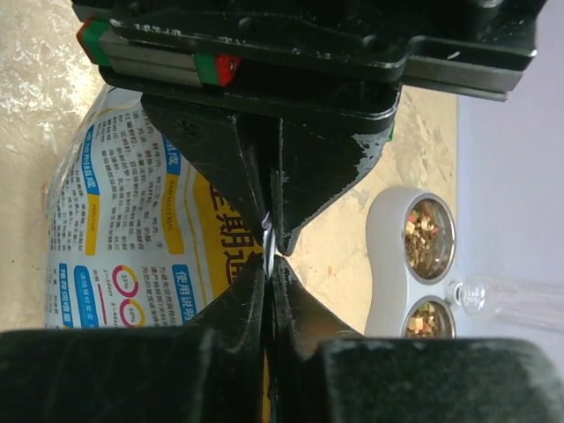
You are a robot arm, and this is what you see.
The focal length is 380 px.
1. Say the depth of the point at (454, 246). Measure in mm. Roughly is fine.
598
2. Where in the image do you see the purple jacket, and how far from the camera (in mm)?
no purple jacket in view
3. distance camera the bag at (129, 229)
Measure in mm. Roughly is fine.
193
